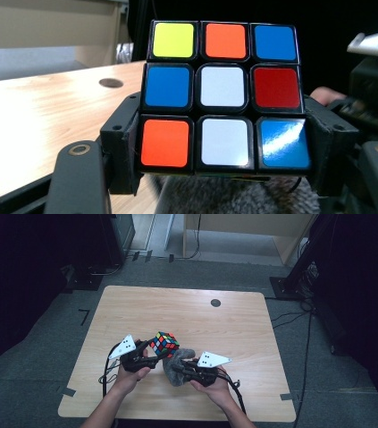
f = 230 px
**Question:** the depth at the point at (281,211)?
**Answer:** 12.6 cm

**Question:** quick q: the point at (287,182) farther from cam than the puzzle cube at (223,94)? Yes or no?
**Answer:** yes

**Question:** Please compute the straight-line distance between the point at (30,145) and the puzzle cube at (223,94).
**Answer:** 28.4 cm

